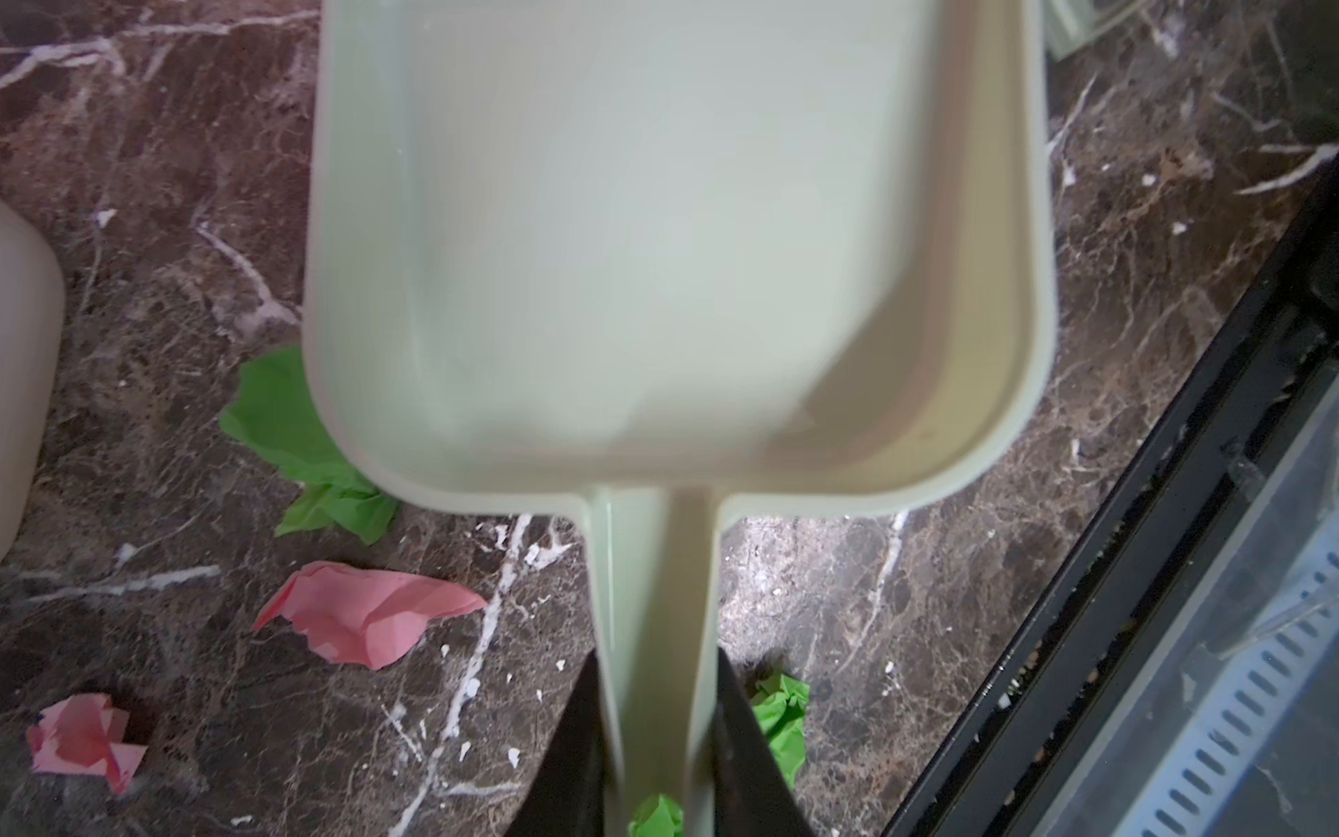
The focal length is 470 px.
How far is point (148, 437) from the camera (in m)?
0.215
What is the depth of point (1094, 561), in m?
0.230
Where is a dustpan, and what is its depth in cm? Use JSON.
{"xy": [651, 252], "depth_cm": 9.7}
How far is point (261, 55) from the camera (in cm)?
21.5
